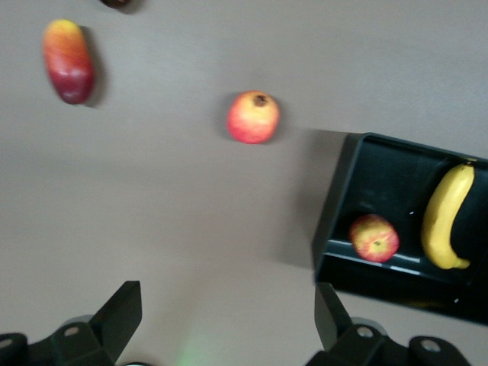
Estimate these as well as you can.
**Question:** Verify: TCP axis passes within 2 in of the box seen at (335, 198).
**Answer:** No.

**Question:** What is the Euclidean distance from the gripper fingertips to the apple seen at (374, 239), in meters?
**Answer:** Looks like 0.362 m.

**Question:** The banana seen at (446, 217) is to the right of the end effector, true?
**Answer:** Yes.

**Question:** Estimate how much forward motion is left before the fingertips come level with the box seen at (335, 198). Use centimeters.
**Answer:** 27.8 cm or so.

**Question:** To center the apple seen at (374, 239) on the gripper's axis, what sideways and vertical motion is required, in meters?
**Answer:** Go 0.208 m right and 0.046 m down.

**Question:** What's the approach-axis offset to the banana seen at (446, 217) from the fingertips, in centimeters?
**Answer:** 30.5 cm in the pointing direction.

